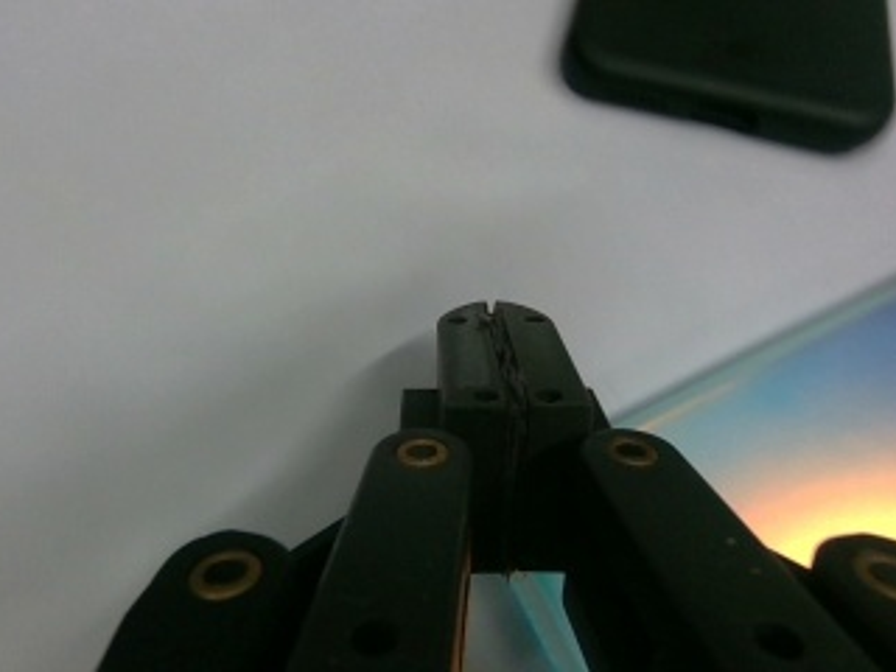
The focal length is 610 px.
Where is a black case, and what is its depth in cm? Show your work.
Position in the image: (768, 68)
Opposite edges: (564, 75), (891, 75)
Apparent size = 891 - 564 = 327 px
True size ≈ 7.7 cm
Depth = focal length · true size / apparent size = 610 · 7.7 / 327 = 14.4 cm
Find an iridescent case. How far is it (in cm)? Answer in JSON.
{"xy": [852, 429], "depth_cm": 11.3}
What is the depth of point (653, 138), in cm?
14.3
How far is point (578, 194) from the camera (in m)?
0.135
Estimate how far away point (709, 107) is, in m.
0.141
